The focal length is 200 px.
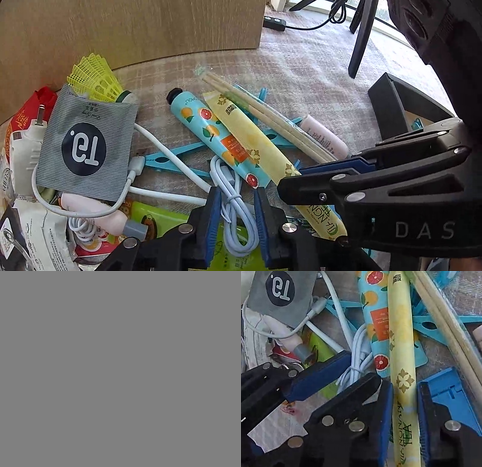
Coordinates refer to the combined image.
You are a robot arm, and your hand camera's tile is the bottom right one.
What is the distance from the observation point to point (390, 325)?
0.130 meters

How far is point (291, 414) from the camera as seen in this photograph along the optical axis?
261 millimetres

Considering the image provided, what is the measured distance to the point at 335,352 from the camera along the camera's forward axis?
18.4 cm

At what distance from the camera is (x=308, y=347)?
20.1 centimetres

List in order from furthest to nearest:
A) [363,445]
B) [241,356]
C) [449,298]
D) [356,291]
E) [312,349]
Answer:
[241,356] > [312,349] > [356,291] > [449,298] > [363,445]

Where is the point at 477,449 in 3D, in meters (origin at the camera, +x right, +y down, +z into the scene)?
(0.040, 0.032, 0.062)

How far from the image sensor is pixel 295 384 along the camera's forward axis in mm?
135

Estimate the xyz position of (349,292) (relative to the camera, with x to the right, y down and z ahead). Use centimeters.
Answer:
(-1.2, -6.9, 17.9)

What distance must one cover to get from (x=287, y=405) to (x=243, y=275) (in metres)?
0.170

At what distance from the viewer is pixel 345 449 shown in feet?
0.241

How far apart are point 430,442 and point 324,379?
91mm

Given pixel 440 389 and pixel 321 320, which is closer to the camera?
pixel 440 389

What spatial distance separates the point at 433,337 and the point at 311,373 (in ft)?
0.283

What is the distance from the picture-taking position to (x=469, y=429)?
0.074 metres

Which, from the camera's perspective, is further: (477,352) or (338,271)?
(338,271)

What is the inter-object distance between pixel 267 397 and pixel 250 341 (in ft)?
0.519

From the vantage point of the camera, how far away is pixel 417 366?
5.53 inches

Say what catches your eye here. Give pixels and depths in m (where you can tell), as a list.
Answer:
- cable [357,358]
- long yellow tea stick pack [400,319]: 0.125 m
